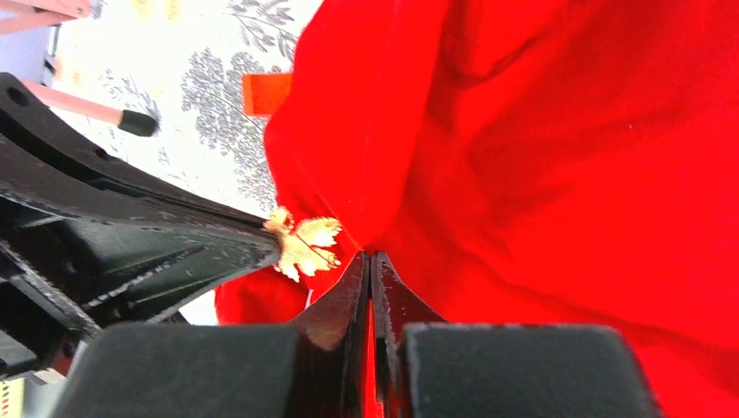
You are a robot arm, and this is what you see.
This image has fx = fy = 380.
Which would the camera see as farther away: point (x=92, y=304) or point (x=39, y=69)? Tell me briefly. The more distant is point (x=39, y=69).
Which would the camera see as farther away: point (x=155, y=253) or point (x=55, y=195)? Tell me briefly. The more distant is point (x=155, y=253).
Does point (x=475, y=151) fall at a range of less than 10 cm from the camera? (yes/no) no
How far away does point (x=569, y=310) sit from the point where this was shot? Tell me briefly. Looks like 18.2 cm.
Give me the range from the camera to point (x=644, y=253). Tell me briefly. 16.5 cm from the camera.
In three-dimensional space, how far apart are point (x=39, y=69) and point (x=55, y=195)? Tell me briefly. 43.1 cm or so.
